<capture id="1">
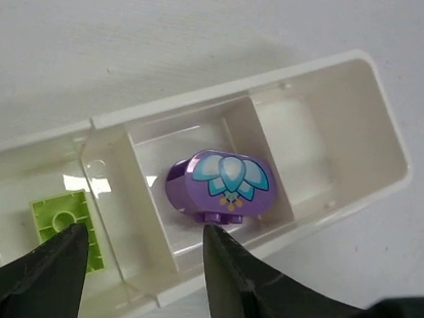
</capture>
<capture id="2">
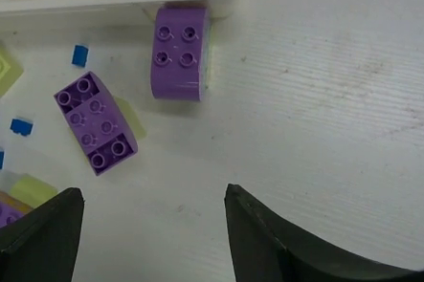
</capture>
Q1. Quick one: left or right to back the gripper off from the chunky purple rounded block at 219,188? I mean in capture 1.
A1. left

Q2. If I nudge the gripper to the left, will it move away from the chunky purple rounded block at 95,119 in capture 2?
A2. no

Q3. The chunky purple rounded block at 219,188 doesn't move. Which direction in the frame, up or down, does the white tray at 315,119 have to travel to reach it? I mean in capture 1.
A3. down

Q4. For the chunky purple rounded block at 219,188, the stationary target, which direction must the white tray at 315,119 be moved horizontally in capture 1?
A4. left

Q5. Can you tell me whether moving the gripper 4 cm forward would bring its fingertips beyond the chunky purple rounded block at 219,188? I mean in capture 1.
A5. no

